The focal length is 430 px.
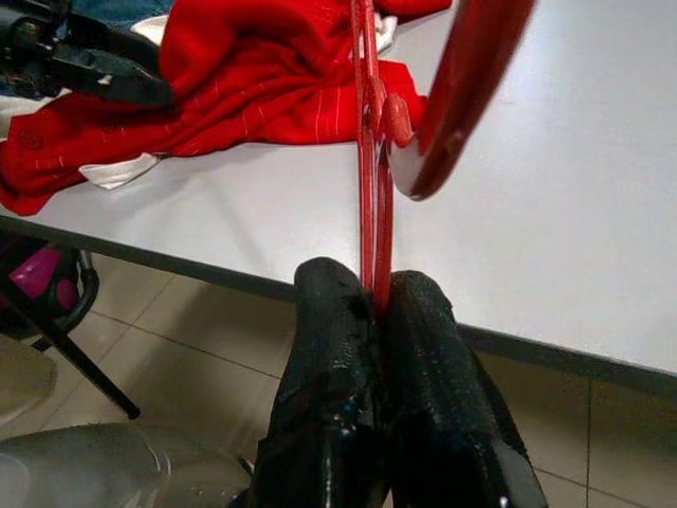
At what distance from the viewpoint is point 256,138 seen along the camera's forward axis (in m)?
0.31

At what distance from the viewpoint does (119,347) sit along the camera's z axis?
1.09 meters

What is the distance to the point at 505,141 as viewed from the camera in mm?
256

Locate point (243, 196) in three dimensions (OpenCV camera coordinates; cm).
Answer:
(-5.7, -3.4, 26.7)

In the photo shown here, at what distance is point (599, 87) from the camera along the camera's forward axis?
27.8 centimetres

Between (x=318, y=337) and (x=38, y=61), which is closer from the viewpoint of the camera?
(x=318, y=337)

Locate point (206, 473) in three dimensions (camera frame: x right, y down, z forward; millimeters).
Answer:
(-113, 199, 379)

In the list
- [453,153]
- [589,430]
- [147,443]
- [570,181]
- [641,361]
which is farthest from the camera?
[589,430]

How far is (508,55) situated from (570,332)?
0.495 feet

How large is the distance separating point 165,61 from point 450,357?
301 millimetres

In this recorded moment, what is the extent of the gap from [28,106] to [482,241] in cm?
36.4

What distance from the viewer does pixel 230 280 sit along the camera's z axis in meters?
0.24

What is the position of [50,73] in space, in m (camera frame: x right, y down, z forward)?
(-0.168, -0.105, 0.253)

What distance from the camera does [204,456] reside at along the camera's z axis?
0.40 metres

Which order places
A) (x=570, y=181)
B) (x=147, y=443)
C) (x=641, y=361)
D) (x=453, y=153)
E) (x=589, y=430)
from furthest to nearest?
(x=589, y=430) → (x=147, y=443) → (x=570, y=181) → (x=641, y=361) → (x=453, y=153)

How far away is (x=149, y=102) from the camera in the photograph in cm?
27.7

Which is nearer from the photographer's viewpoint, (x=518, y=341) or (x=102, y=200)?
(x=518, y=341)

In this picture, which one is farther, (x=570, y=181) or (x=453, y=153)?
(x=570, y=181)

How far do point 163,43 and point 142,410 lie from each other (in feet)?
2.93

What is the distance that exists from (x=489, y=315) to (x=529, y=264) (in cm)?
3.5

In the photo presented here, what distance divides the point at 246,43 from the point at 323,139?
3.61 inches

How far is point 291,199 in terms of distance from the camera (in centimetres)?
25.8

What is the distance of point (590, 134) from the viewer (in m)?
0.25
